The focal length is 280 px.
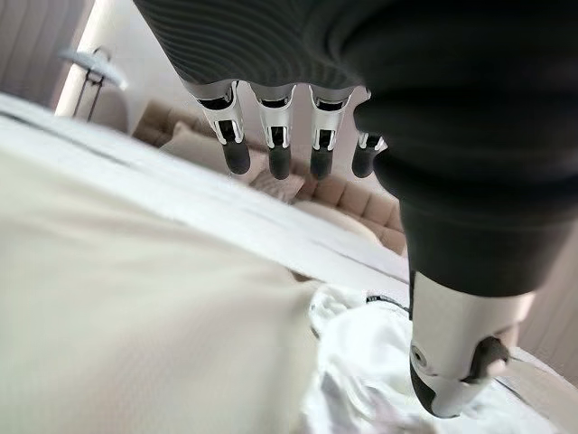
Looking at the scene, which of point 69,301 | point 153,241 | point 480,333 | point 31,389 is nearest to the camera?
point 480,333

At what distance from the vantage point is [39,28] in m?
1.38

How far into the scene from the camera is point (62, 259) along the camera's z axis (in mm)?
180

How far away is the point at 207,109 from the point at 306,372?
153 millimetres

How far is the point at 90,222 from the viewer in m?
0.25

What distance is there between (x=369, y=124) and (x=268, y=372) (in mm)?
142

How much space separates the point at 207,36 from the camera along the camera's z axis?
69mm

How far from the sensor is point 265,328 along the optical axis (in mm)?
197

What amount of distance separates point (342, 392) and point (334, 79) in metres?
0.14

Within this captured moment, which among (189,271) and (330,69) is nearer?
(330,69)

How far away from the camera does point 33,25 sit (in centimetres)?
137.3

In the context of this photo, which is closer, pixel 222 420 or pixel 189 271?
pixel 222 420

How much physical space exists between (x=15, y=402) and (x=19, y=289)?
0.07m

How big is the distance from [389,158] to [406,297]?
19.77 inches

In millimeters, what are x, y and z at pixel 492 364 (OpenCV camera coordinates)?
(47, 32, 67)

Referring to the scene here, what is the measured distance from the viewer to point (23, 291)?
13.9 cm

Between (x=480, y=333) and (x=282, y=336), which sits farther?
(x=282, y=336)

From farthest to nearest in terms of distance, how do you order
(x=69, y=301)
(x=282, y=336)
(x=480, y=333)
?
(x=282, y=336), (x=69, y=301), (x=480, y=333)

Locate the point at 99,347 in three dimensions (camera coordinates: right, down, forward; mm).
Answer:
(-87, 52, 124)

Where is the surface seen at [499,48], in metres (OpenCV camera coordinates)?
(0.029, -0.026, 0.040)

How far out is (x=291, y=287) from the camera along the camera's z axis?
0.961 feet

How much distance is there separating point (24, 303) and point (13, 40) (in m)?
2.02

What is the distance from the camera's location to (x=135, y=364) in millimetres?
123
